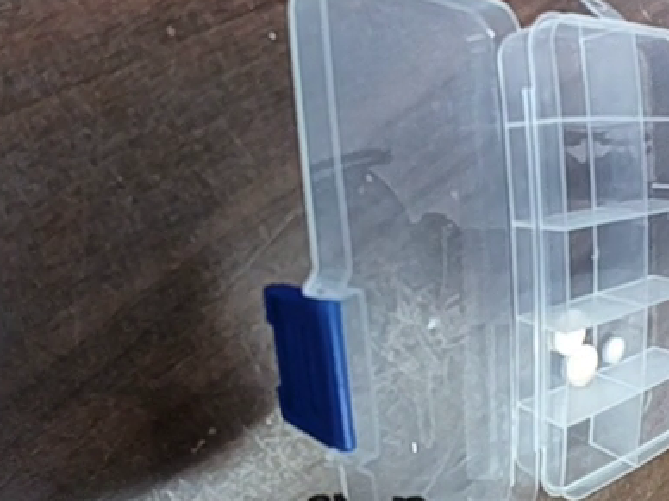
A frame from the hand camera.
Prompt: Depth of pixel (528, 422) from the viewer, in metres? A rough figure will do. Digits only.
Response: 0.15

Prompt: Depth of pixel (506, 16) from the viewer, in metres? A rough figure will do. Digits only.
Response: 0.13

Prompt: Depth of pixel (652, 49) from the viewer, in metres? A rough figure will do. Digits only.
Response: 0.16

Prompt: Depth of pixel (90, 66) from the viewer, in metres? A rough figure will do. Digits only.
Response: 0.10

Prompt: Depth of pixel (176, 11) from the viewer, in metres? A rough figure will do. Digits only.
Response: 0.11

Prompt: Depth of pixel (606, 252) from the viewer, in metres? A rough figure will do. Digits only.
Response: 0.15

